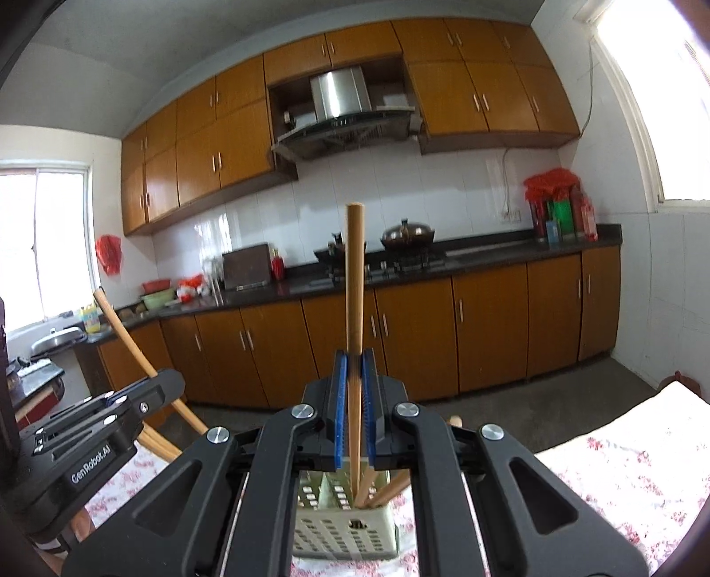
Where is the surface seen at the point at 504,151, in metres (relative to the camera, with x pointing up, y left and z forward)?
(0.966, -1.058, 1.543)

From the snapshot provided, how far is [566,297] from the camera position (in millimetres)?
1140

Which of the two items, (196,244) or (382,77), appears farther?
(196,244)

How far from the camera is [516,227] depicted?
64.11 inches

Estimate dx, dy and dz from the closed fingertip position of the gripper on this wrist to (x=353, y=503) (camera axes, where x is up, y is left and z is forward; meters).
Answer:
(-0.136, 0.002, 0.041)

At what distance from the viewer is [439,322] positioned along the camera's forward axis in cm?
127.6

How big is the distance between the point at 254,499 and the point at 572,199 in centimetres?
199.5

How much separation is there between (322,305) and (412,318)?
1.438ft

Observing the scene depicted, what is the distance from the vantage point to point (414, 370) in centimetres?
134.5

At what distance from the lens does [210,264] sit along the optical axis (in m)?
1.911

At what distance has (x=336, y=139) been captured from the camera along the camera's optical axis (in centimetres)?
145.8

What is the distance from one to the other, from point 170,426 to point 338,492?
6.124 ft

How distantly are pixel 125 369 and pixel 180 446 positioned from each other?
1.876ft

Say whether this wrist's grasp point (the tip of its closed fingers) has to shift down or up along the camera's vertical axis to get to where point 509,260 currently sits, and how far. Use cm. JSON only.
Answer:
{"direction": "up", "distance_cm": 17.2}

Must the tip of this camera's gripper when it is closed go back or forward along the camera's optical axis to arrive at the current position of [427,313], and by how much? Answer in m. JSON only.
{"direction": "forward", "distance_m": 1.147}

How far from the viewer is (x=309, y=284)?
1.512 metres

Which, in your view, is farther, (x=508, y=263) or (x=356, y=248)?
(x=508, y=263)

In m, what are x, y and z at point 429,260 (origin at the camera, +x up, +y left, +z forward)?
(0.159, -0.427, 1.512)

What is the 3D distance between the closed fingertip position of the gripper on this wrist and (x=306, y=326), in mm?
1279

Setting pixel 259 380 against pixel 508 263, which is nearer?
pixel 508 263

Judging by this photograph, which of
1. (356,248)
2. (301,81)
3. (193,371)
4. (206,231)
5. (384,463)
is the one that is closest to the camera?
(384,463)

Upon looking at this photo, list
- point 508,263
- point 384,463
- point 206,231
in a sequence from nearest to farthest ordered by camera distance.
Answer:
point 384,463 → point 508,263 → point 206,231

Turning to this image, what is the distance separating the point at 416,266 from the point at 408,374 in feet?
1.852

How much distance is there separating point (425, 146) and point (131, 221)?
2328 mm

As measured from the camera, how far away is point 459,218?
1.690m

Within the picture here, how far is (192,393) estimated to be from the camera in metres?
1.639

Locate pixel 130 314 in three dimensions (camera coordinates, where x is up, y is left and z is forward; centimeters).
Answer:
(-21.7, 183.1, 168.3)
